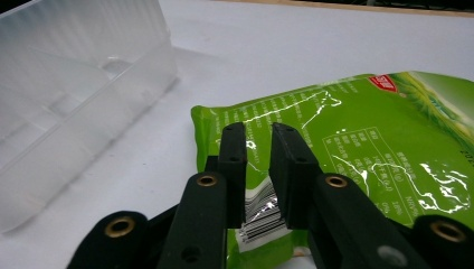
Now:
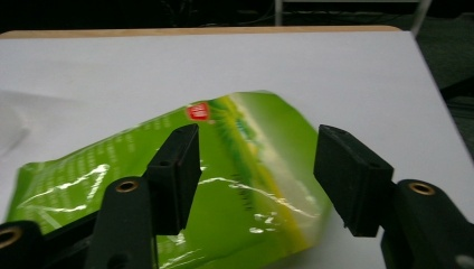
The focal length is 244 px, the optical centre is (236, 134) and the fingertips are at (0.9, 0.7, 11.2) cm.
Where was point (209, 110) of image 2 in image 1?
[394, 83]
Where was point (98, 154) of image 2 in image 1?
[283, 106]
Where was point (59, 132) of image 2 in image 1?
[209, 84]
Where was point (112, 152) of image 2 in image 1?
[297, 108]
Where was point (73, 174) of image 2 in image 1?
[260, 120]
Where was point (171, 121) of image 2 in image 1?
[357, 87]
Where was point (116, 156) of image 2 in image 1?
[301, 112]
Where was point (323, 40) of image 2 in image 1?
out of view
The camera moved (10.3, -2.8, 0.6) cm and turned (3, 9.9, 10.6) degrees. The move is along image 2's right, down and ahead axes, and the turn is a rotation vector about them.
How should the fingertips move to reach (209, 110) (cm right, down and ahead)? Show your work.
In image 1: (394, 83)
Lens distortion: small
Corrected for the turn = (394, 83) rotated by (-3, -9.9, -10.6) degrees = (329, 78)
Parallax in x = 329 - 209 = 120 px
Pixels from centre = 329 - 236 = 93 px
Depth = (focal length * move right - pixels from centre * move ahead) / parallax = (244 * 10.3 - 93 * 0.6) / 120 = (2513.2 - 55.8) / 120 = 2457.4 / 120 = 20.5 cm
Right of the camera = (x - centre x) * depth / focal length = (209 - 236) * 20.5 / 244 = -2.3 cm
Down from the camera = (y - centre y) * depth / focal length = (110 - 134) * 20.5 / 244 = -2.0 cm
From the fingertips = (right, down, depth) - fingertips = (-2.3, -2.0, 20.5) - (0.9, 0.7, 11.2) = (-3.2, -2.7, 9.3) cm
Would the fingertips close on that exact spot? no
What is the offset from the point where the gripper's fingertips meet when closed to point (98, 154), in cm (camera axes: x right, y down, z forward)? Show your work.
In image 1: (283, 106)
Lens distortion: small
Corrected for the turn = (283, 106) rotated by (-3, -9.9, -10.6) degrees = (236, 115)
Parallax in x = 236 - 98 = 138 px
Pixels from centre = 236 - 236 = 0 px
Depth = (focal length * move right - pixels from centre * move ahead) / parallax = (244 * 10.3 - 0 * 0.6) / 138 = (2513.2 - 0) / 138 = 2513.2 / 138 = 18.2 cm
Right of the camera = (x - centre x) * depth / focal length = (98 - 236) * 18.2 / 244 = -10.3 cm
Down from the camera = (y - centre y) * depth / focal length = (154 - 134) * 18.2 / 244 = 1.5 cm
From the fingertips = (right, down, depth) - fingertips = (-10.3, 1.5, 18.2) - (0.9, 0.7, 11.2) = (-11.2, 0.8, 7.0) cm
Would the fingertips close on that exact spot? no
